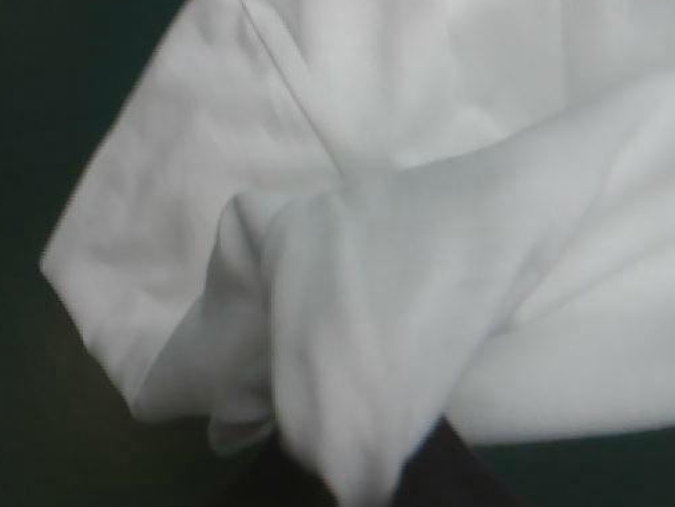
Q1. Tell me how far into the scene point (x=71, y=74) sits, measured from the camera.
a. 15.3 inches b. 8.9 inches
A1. b.

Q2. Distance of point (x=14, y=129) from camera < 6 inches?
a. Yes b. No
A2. b.

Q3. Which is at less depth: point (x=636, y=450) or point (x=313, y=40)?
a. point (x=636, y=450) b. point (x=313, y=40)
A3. b.

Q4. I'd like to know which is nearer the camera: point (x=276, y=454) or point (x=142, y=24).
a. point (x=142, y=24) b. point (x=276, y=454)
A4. b.

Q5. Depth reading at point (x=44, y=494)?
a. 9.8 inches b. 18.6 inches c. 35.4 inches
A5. a.

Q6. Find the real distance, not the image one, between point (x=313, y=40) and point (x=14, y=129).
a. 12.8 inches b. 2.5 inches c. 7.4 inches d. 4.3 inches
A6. d.

